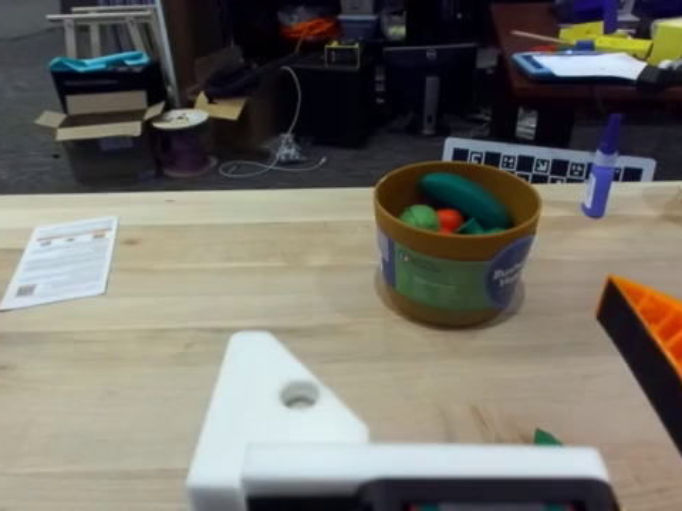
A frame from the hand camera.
Does the bucket fit in 20cm of space side to side?
Yes.
For this image, determine the depth of the bucket. (in cm) No need to be exact. Digits only.
40
